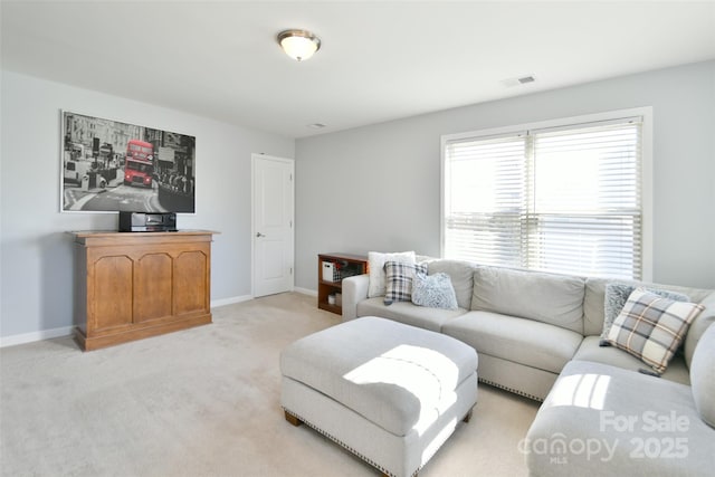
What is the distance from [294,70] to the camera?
115 inches

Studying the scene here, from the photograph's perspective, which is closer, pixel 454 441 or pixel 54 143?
pixel 454 441

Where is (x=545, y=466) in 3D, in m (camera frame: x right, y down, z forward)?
(0.71, 0.86, 1.30)

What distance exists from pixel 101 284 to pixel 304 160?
126 inches

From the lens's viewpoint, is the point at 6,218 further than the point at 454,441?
Yes

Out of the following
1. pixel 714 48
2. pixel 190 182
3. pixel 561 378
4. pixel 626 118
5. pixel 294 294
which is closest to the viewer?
pixel 561 378

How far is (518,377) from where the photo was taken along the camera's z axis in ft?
7.78

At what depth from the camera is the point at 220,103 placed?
381 cm

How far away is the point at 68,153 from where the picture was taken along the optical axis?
3.42 meters

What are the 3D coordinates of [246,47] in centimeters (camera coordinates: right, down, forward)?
(-82, -140, 252)

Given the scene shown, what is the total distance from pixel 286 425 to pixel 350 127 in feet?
12.6

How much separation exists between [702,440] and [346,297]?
260cm

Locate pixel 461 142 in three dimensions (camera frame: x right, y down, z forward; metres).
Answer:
(1.15, -1.06, 3.79)

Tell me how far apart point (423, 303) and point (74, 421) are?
2.59 meters

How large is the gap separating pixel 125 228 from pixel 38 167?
3.08ft

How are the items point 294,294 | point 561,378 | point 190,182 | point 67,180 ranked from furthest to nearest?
point 294,294
point 190,182
point 67,180
point 561,378

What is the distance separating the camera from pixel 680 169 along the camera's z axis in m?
2.67

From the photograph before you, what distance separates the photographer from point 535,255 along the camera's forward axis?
132 inches

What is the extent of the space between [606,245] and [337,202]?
3.24 metres

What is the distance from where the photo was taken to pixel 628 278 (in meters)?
2.90

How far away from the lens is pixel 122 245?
10.8ft

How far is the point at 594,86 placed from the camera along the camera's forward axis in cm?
301

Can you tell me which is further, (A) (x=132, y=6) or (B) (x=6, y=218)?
(B) (x=6, y=218)
